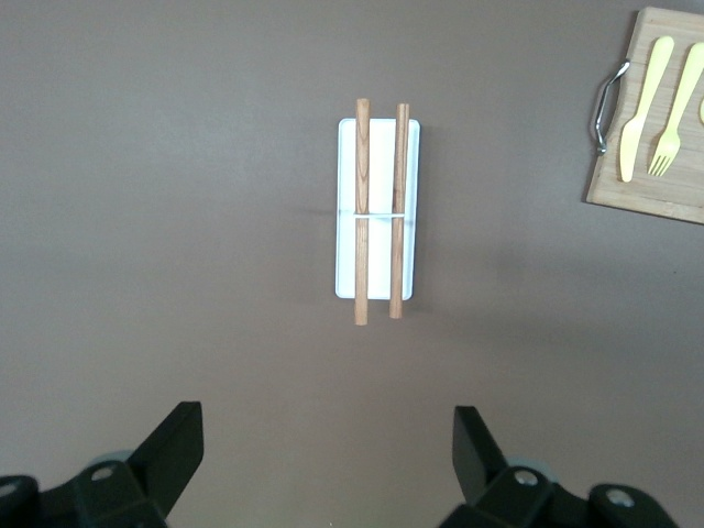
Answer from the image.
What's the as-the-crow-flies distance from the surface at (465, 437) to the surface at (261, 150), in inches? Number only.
20.4

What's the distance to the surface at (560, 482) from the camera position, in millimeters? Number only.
635

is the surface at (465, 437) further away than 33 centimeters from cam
No

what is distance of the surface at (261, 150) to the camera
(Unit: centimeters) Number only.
57.6

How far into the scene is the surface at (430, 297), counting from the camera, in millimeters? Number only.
599

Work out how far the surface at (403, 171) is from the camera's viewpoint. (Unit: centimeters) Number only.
47.1

